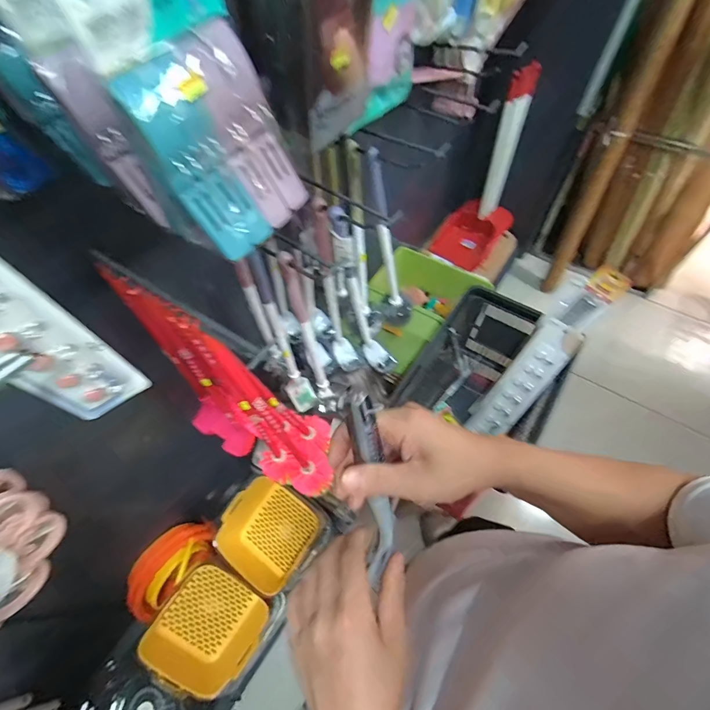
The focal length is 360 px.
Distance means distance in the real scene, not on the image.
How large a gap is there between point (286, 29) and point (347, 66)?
2.74 inches

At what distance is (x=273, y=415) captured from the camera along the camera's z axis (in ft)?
1.89

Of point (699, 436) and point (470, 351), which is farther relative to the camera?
point (699, 436)

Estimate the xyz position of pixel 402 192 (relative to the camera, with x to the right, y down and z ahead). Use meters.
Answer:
(0.213, -0.733, 1.632)

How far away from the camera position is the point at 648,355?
1.80 m

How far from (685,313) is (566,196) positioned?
911 mm

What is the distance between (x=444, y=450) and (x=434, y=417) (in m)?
0.03

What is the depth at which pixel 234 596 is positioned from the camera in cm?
96.9

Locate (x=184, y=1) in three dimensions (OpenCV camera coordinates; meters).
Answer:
(-0.119, -0.245, 0.252)

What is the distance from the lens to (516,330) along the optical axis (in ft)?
3.45

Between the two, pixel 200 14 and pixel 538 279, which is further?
pixel 538 279

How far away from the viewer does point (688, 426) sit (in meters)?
1.58

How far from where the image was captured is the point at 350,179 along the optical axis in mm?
665

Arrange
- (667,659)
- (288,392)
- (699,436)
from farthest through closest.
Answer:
1. (699,436)
2. (288,392)
3. (667,659)

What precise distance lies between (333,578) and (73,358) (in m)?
0.37

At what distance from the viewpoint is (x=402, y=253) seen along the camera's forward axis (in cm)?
158.4

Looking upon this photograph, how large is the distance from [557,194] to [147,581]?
2264 millimetres

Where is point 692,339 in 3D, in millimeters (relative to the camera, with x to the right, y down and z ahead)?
(1708, -78, 1831)

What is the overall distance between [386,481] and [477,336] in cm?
95.1

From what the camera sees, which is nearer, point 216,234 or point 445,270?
point 216,234

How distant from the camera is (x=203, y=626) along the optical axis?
3.061 ft

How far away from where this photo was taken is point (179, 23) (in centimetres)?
25.5

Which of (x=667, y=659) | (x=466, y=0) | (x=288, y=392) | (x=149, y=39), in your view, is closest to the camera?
(x=667, y=659)
